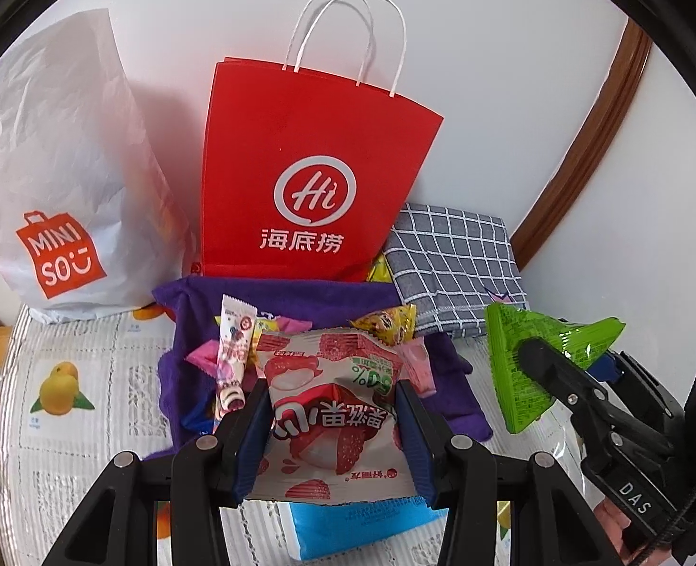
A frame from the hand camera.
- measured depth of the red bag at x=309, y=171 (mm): 266
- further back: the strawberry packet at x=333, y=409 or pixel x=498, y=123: pixel x=498, y=123
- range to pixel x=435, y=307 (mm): 382
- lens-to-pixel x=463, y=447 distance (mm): 70
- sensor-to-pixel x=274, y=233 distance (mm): 310
